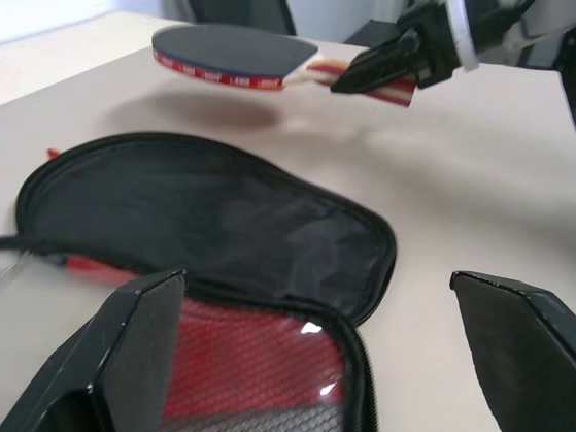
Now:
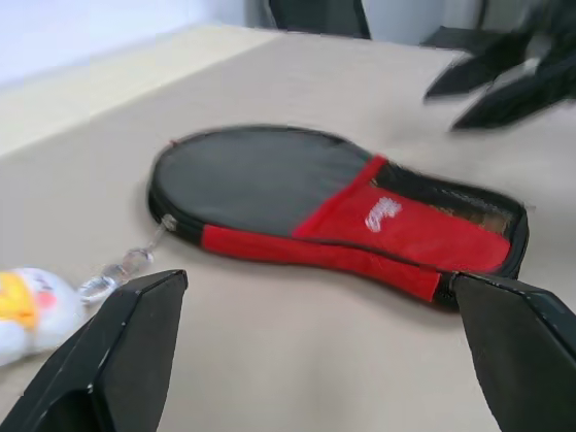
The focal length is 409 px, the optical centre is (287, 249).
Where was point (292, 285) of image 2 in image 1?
hidden
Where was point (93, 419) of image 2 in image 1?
on the gripper
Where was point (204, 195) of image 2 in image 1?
[80, 215]
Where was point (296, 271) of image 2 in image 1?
hidden
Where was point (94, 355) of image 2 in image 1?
on the gripper
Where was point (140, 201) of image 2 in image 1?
[11, 223]
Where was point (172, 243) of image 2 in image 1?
[41, 272]
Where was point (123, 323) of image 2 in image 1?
on the gripper
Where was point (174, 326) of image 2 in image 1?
on the gripper
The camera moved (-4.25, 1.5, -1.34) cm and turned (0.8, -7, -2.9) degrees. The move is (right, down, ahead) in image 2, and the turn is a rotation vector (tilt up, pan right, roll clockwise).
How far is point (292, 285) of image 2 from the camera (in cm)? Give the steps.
Match in image 1: hidden, so can't triangulate
Depth by eye ≈ 25.2 cm
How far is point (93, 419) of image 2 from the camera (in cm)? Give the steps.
Match in image 1: it moves with the camera, so can't triangulate
Depth by eye ≈ 6.0 cm
